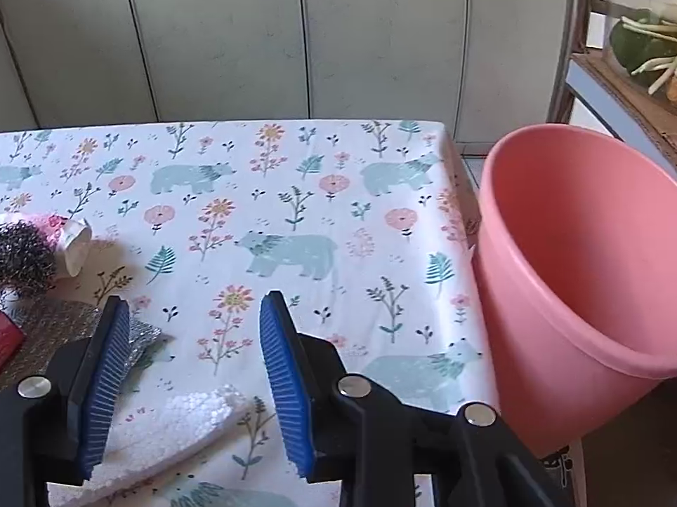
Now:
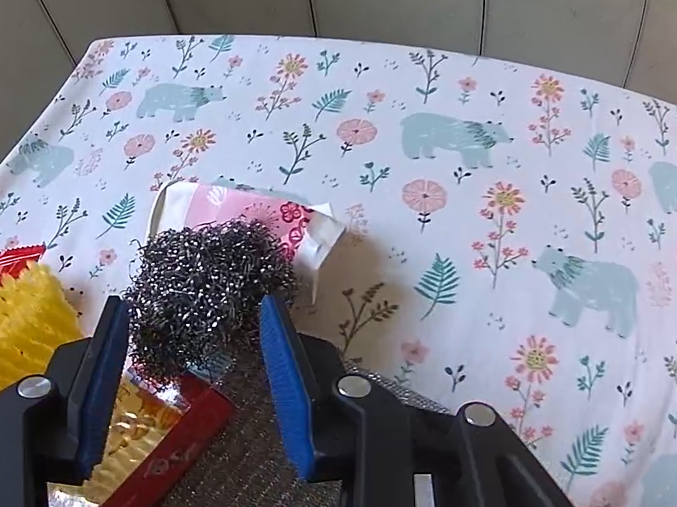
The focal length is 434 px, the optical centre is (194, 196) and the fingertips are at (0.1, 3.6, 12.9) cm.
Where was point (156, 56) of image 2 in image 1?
[0, 148]
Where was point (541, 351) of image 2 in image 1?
[239, 294]
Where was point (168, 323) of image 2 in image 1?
out of view
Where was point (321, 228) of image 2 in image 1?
[71, 227]
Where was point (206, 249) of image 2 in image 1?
out of view
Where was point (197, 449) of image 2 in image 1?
[2, 357]
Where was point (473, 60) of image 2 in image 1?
[213, 124]
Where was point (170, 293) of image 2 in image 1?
out of view
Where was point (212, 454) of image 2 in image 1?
[15, 361]
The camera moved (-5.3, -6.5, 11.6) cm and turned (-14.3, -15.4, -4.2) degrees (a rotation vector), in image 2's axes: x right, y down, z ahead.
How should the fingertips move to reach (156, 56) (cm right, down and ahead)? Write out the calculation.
In image 1: (0, 148)
Lens distortion: too large to triangulate
Depth by eye ≈ 33.9 cm
Right of the camera ≈ -3.1 cm
Down from the camera ≈ -11.4 cm
From the fingertips = (right, down, depth) - fingertips = (-3.1, -11.4, 33.9) - (0.1, 3.6, 12.9) = (-3.2, -15.0, 21.0) cm
Between the fingers? no
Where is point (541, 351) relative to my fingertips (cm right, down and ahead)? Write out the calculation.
In image 1: (239, 294)
Lens distortion: too large to triangulate
Depth by eye ≈ 12.8 cm
Right of the camera ≈ 14.4 cm
Down from the camera ≈ 6.5 cm
From the fingertips = (right, down, depth) - fingertips = (14.4, 6.5, 12.8) - (0.1, 3.6, 12.9) = (14.3, 2.9, -0.1) cm
Between the fingers? no
